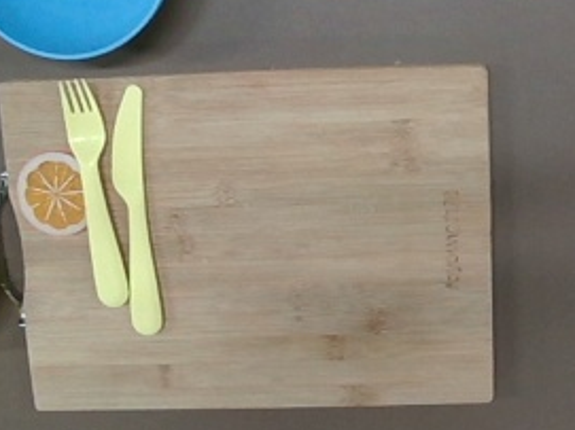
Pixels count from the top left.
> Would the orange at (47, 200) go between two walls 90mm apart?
Yes.
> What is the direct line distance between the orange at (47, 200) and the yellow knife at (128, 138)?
Looks like 71mm.
